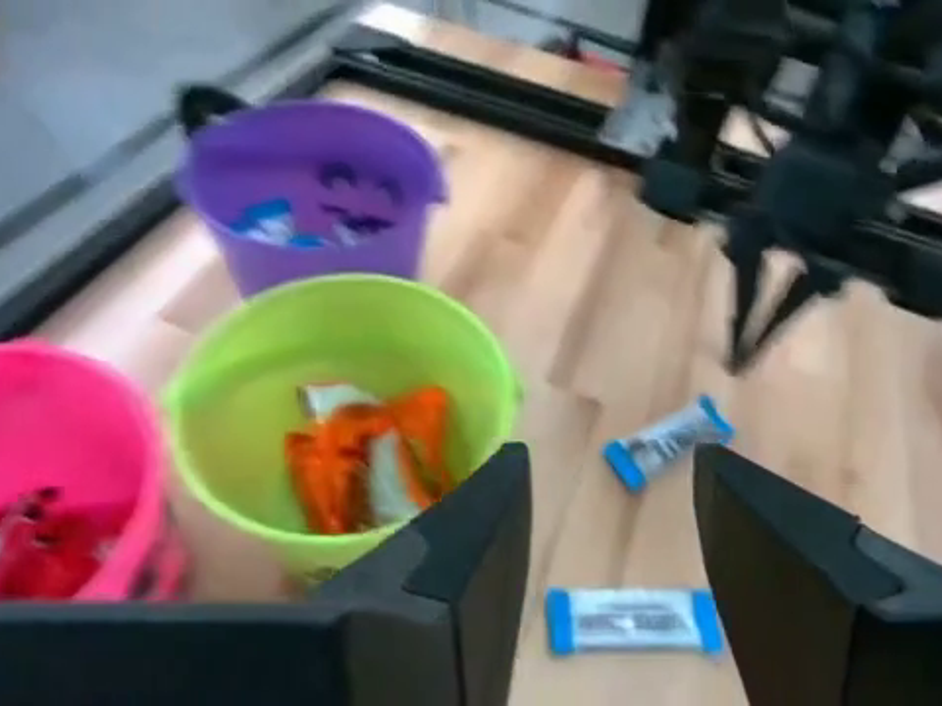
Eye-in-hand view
What distance along the pointing axis separates the jaws from the purple cup at x=330, y=157 in centimeters? 36.8 centimetres.
Estimate the sideways and vertical offset of the purple cup at x=330, y=157 from the gripper's line of sight. Measure in centimeters. 17.0 centimetres to the left; 3.7 centimetres up.
